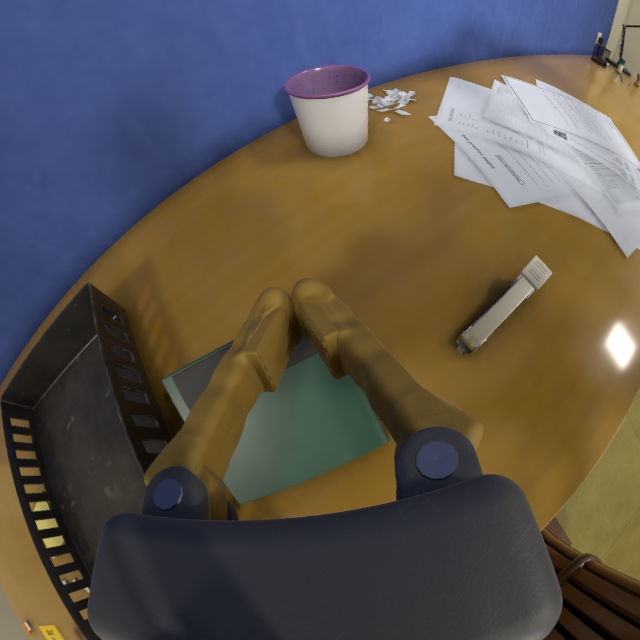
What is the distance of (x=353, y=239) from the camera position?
0.264 m

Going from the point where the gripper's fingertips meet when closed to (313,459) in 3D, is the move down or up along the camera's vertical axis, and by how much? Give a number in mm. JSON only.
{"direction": "down", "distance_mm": 90}

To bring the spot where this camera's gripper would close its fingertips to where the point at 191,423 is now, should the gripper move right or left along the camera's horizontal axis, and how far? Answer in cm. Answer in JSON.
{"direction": "left", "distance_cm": 2.8}

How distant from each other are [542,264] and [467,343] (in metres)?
0.096

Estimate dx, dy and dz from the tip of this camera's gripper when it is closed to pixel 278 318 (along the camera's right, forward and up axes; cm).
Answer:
(-0.6, -2.1, -0.5)

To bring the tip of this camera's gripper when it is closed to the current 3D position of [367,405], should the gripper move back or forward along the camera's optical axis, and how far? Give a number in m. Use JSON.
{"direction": "forward", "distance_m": 0.025}

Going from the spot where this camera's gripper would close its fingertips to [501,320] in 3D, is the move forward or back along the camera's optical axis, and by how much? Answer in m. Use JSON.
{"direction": "forward", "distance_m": 0.058}

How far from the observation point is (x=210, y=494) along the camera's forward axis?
62 mm

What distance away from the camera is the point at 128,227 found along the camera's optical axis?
0.336m

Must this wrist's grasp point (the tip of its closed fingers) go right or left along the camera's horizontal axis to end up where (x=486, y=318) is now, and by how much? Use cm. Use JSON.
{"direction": "right", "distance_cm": 13.9}

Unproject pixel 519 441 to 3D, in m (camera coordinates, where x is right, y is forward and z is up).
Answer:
(0.160, 0.178, -0.097)

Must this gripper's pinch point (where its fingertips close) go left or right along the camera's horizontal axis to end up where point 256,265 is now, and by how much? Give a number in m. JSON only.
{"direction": "left", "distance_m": 0.051}

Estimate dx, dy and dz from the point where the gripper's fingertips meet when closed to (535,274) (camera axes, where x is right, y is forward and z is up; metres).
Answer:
(0.186, 0.052, 0.031)

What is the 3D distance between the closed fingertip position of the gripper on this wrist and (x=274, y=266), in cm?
14.3

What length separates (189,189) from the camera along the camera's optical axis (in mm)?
338

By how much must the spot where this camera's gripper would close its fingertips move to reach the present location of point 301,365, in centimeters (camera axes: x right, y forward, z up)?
(0.1, 2.3, -3.1)

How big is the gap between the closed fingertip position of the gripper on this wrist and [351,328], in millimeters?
44

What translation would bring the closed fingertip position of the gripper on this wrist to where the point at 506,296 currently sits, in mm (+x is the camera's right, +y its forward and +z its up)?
(158, 60, 13)

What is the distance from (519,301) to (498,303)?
1.9cm
